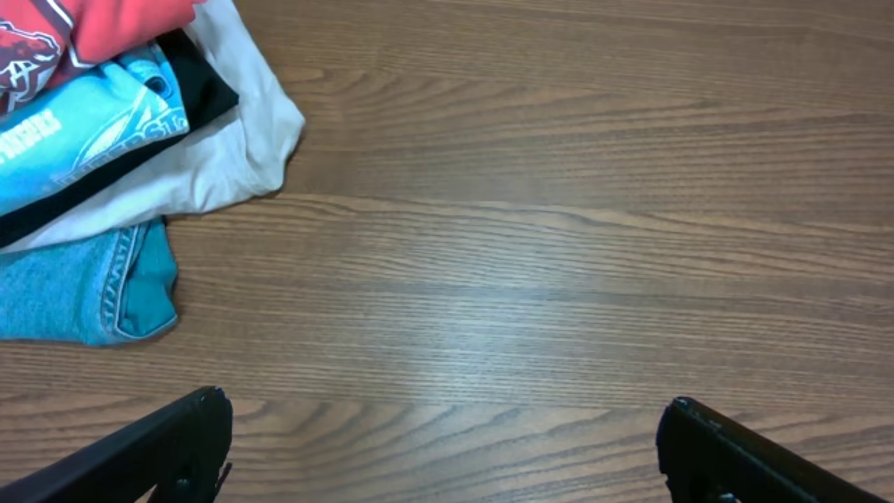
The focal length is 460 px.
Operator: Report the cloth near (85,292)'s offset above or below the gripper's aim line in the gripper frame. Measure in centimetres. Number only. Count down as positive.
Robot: 8.6
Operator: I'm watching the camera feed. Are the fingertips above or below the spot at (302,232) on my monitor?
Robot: below
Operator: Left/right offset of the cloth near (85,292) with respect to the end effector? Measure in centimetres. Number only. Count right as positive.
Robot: -24.5
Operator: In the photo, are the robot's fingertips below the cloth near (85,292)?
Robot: yes
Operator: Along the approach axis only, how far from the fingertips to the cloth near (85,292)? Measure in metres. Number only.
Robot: 0.189
